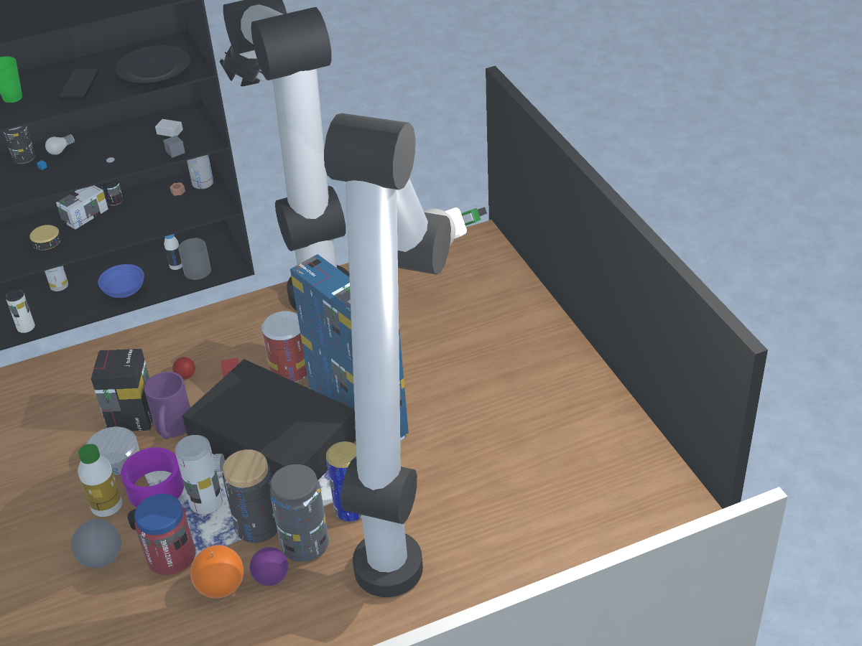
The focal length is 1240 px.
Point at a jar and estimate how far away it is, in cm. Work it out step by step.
Pixel: (164, 534)
Edge pixels: (153, 495), (175, 573)
Size in pixels = √((175 - 153)² + (573 - 495)²) = 81 px
Physical size ≈ 12.3 cm
Distance from the camera = focal length · physical size / size in pixels = 1240 · 12.3 / 81 = 188.3 cm
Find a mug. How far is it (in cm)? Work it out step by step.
Pixel: (167, 403)
Edge pixels: (150, 409), (187, 399)
Size in pixels = √((187 - 150)² + (409 - 399)²) = 38 px
Physical size ≈ 6.3 cm
Distance from the camera = focal length · physical size / size in pixels = 1240 · 6.3 / 38 = 205.6 cm
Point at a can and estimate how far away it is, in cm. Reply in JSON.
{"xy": [116, 446], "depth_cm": 202.7}
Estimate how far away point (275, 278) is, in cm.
388.1
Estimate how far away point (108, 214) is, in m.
3.768
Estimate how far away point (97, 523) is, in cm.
185.8
